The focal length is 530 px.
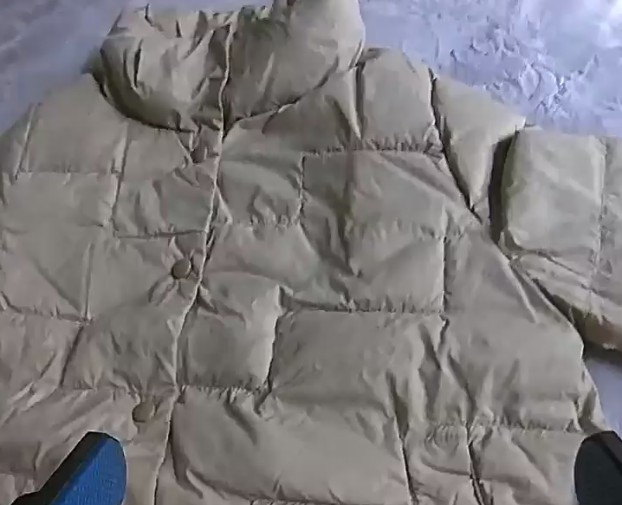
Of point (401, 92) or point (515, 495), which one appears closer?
point (515, 495)

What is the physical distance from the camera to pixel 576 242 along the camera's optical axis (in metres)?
0.314

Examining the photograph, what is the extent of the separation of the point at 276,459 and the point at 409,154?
218mm

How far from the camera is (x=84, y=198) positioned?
0.384 metres

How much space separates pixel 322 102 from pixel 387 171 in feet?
0.244

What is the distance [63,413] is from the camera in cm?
28.7

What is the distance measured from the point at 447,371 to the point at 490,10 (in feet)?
1.186

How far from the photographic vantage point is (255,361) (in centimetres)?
29.4

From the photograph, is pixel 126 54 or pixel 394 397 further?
pixel 126 54

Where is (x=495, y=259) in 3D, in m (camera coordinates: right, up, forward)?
(0.115, -0.004, 0.316)

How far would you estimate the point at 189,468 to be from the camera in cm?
25.9

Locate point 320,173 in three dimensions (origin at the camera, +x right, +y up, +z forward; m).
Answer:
(0.007, 0.055, 0.367)

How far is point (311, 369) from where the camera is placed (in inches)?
11.25

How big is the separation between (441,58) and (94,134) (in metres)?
0.298

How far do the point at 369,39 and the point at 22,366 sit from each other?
386 millimetres

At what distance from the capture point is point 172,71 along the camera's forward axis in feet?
1.272

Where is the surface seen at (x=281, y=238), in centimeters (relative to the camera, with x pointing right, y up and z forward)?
(-2.0, 0.9, 34.8)

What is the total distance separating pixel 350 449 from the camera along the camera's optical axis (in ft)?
0.842

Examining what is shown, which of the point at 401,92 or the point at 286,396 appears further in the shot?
the point at 401,92

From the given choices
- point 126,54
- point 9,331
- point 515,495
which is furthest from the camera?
point 126,54

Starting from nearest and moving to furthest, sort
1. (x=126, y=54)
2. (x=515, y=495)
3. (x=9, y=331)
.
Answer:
(x=515, y=495), (x=9, y=331), (x=126, y=54)

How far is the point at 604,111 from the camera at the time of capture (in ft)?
1.251

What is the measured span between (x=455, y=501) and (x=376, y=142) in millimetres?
240
